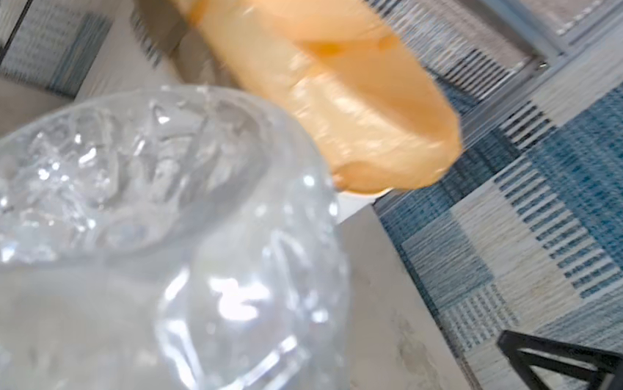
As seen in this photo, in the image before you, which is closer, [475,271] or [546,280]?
[546,280]

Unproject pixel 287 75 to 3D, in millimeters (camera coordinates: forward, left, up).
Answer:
(263, 14, 60)

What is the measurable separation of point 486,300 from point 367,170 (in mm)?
686

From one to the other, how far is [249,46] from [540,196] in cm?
74.2

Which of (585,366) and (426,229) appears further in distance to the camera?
(426,229)

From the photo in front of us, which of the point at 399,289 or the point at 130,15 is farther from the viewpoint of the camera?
the point at 399,289

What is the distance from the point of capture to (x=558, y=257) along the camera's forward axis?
34.43 inches

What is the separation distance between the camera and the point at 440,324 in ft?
3.185

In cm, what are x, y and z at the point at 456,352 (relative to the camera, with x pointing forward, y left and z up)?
(94.9, -22.0, -23.6)

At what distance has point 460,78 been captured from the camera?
88.6 centimetres

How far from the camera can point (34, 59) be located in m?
0.515

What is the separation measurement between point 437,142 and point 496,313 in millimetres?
655

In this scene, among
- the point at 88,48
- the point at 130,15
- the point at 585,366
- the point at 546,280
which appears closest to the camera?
the point at 130,15

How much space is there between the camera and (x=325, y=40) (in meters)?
0.496

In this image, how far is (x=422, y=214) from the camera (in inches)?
40.27

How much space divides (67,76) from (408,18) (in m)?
0.475

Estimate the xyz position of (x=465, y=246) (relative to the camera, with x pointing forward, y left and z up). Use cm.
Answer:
(96.2, -24.4, -7.4)

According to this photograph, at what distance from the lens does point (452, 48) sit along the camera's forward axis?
81.6cm

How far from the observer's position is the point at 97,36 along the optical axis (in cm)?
53.4

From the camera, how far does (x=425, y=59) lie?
0.813 m

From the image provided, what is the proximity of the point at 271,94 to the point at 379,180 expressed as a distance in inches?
3.49

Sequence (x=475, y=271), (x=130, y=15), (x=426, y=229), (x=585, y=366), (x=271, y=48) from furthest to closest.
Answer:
(x=426, y=229), (x=475, y=271), (x=585, y=366), (x=130, y=15), (x=271, y=48)

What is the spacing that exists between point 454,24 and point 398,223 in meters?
0.397
